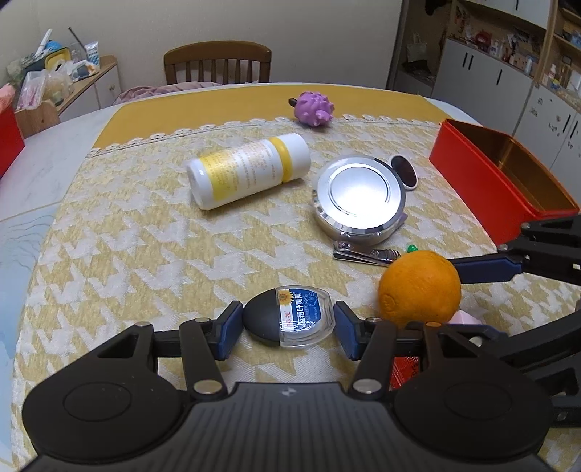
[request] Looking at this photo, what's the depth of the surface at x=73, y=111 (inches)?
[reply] about 18.5 inches
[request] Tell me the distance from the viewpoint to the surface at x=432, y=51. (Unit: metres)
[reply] about 2.094 metres
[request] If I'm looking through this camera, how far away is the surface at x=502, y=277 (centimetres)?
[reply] about 12.8 centimetres
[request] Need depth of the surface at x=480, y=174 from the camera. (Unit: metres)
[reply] about 0.237 metres
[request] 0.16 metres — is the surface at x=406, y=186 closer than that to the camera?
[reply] no
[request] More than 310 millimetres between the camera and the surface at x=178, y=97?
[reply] yes
